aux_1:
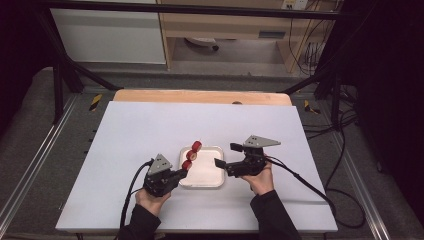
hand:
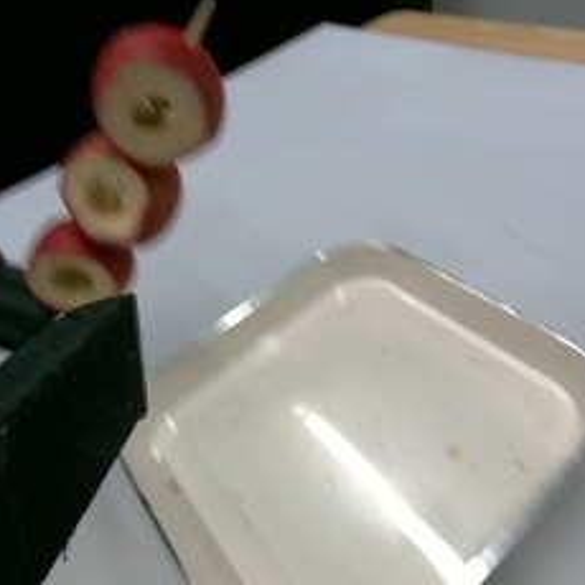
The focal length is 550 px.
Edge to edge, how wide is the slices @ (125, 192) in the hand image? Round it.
about 3 cm
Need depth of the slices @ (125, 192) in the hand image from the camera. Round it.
about 15 cm
